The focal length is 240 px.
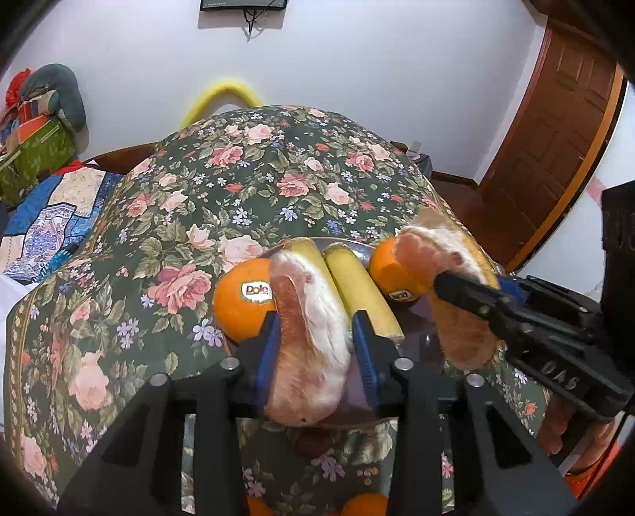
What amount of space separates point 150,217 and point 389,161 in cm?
45.1

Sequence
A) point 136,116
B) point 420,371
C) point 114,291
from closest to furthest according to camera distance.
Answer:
point 420,371, point 114,291, point 136,116

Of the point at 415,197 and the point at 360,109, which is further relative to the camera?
the point at 360,109

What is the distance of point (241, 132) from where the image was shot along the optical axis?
0.41 metres

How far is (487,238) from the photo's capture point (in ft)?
4.92

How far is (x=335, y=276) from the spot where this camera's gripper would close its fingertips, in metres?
0.09

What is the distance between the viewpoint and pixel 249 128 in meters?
0.41

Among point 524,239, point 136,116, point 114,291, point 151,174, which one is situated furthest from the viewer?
point 524,239

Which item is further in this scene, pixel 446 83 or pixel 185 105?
pixel 446 83

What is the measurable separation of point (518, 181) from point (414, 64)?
48.92 inches

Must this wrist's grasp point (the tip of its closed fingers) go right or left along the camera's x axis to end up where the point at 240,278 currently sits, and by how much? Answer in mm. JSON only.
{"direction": "left", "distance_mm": 49}

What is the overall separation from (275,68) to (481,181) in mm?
1940

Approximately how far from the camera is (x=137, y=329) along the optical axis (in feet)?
0.50

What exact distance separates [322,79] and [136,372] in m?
1.40

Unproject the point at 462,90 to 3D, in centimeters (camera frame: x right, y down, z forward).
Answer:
(100.1, -115.0, 118.3)

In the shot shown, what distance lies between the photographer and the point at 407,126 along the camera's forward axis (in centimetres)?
139.4

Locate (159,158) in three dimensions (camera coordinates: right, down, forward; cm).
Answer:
(-32.0, -19.7, 38.8)

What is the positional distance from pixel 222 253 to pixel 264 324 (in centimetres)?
16.0

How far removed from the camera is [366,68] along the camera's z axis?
40.84 inches

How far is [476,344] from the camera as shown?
0.12m

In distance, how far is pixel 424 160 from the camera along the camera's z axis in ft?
4.47

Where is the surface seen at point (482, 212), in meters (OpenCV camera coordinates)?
(1.419, -0.378, 1.736)

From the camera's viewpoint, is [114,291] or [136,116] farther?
[136,116]

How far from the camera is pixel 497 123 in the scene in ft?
4.67

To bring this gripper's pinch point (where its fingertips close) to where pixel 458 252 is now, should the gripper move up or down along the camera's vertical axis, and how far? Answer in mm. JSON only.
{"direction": "up", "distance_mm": 37}

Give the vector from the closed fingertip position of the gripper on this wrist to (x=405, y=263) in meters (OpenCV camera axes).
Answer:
(0.061, -0.029, 0.033)

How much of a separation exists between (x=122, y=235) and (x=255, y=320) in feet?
0.91
